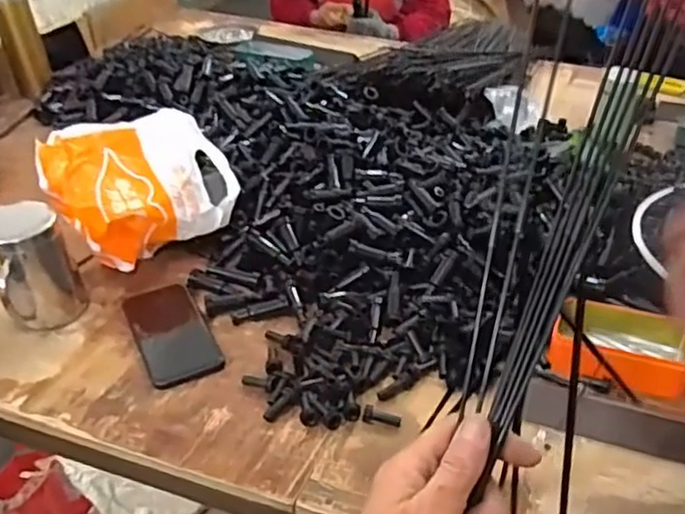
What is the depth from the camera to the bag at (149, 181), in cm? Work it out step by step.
Opposite edges: (59, 214), (212, 143)
True size parallel to the image plane ≈ 20.4 cm
Size in pixels = √((212 − 59)² + (214 − 143)²) = 169 px
Focal length ≈ 670 px
Distance = focal length × true size / size in pixels = 670 × 20.4 / 169 = 80.9 cm
